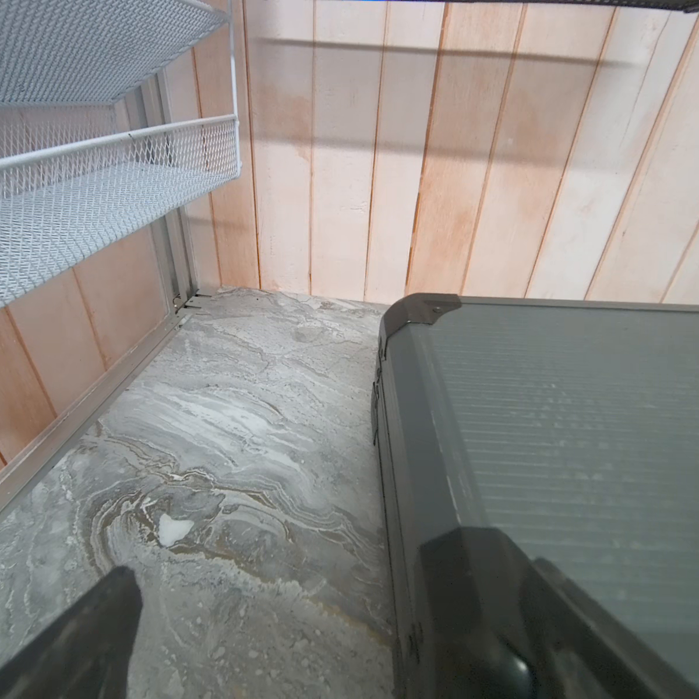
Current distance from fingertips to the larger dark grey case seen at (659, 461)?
13.8 cm from the fingertips.
